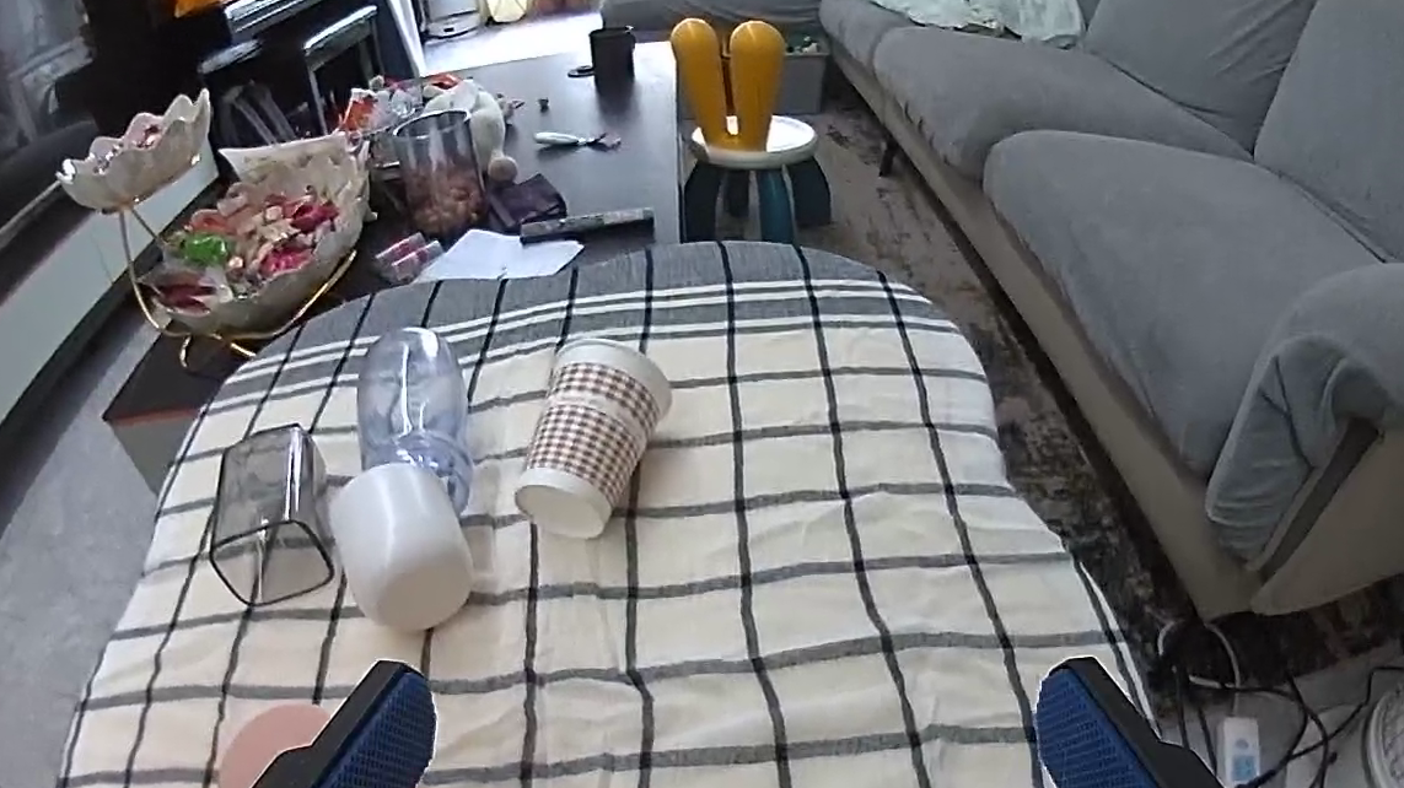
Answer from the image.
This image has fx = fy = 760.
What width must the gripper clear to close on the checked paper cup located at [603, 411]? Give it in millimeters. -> about 58mm
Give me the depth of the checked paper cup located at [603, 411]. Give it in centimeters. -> about 39.5cm
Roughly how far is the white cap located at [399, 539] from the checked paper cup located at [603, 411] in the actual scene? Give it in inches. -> about 4.9in
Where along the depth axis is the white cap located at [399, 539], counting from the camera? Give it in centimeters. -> about 33.5cm
